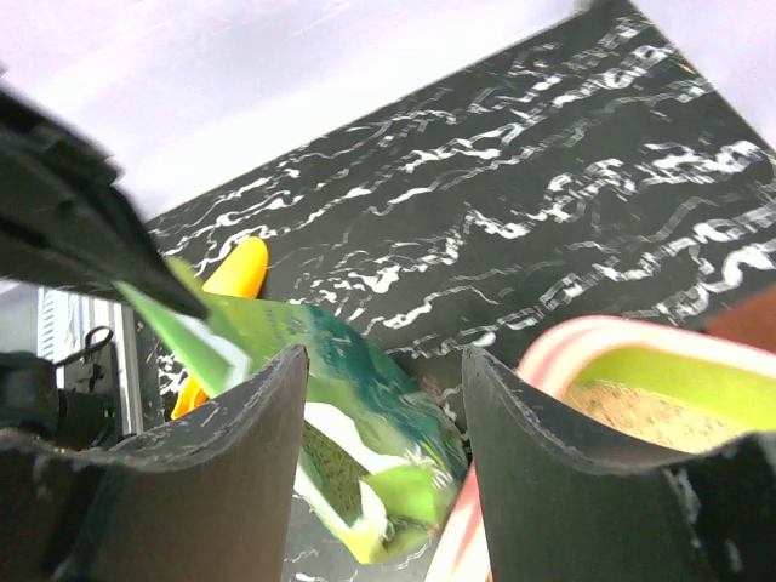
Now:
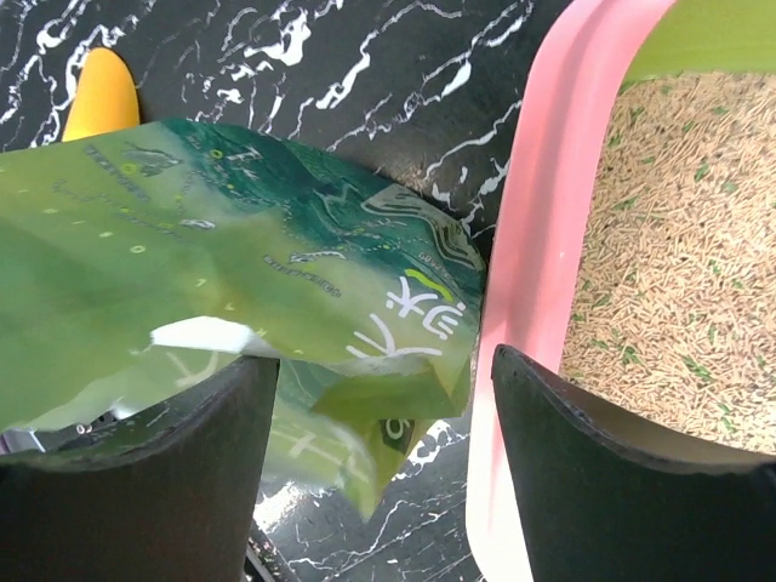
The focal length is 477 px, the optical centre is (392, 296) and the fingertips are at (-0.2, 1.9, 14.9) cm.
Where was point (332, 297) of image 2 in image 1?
[376, 439]
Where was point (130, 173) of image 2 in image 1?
[281, 328]
